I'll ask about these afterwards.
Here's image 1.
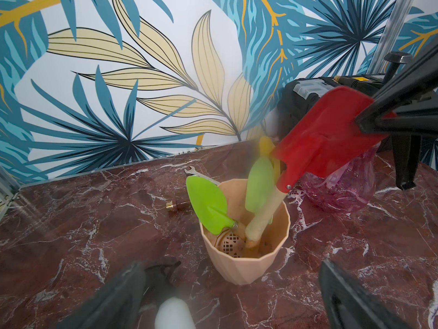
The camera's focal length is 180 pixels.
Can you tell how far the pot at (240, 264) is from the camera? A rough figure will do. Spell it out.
nine inches
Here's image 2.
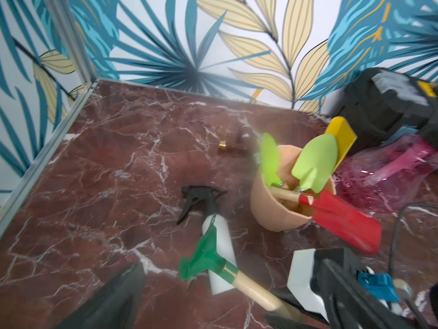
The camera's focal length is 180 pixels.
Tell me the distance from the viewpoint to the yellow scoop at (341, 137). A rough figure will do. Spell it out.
eleven inches
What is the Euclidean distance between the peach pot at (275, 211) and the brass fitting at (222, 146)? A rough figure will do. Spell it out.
nine inches
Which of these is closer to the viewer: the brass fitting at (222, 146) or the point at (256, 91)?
the brass fitting at (222, 146)
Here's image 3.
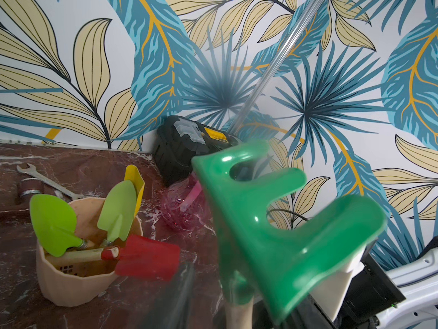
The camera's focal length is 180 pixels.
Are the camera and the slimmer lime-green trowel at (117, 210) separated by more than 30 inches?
no
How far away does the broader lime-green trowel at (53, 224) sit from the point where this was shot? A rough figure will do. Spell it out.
eleven inches
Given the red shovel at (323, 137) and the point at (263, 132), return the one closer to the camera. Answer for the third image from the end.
the red shovel at (323, 137)
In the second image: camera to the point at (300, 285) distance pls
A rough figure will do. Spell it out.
five inches
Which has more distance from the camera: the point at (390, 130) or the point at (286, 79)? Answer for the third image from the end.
the point at (286, 79)
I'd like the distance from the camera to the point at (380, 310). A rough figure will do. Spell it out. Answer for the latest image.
seven inches
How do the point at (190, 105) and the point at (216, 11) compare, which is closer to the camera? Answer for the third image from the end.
the point at (216, 11)
